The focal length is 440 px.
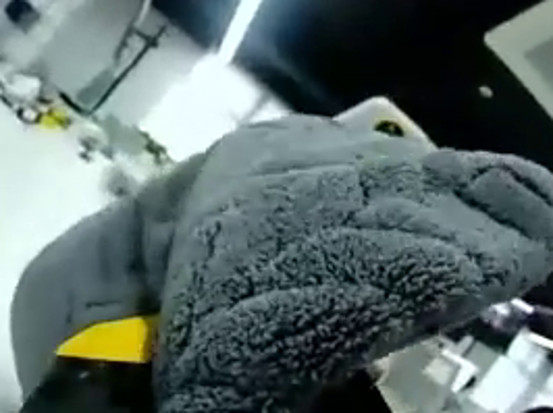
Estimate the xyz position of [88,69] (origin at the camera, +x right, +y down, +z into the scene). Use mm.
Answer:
(-2476, -1778, 5264)

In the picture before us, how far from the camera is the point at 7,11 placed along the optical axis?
3.697 meters

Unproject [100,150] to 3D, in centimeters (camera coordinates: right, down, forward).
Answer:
(-71.7, -21.8, 170.4)

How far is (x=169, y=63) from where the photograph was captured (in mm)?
5960

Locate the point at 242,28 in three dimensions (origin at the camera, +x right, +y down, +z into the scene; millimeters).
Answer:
(-344, -1942, 4550)

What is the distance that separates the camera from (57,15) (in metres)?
4.304

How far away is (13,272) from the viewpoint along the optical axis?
328 mm

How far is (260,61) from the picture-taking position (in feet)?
18.692

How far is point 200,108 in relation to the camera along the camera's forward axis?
20.070 feet

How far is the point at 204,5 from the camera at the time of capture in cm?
491.2

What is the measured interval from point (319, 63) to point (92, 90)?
10.795 ft

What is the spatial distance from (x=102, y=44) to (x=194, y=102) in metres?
1.541

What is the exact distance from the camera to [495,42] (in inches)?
88.25

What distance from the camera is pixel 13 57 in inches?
158.49

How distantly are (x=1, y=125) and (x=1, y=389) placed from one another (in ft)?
2.307
